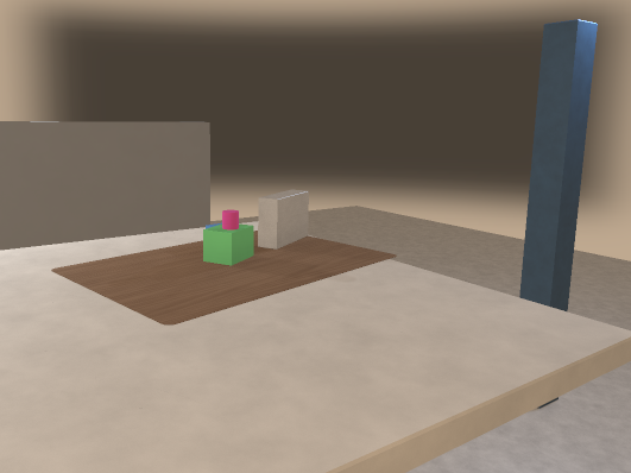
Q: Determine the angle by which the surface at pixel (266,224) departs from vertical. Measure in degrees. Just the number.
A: 0
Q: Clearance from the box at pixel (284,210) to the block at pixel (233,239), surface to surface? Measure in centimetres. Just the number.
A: 6
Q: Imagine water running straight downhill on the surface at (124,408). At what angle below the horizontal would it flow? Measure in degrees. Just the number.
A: 0
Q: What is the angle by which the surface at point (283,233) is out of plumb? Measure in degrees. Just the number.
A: 0
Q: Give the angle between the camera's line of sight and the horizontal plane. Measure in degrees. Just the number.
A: 12
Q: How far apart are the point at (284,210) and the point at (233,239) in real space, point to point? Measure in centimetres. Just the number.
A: 15
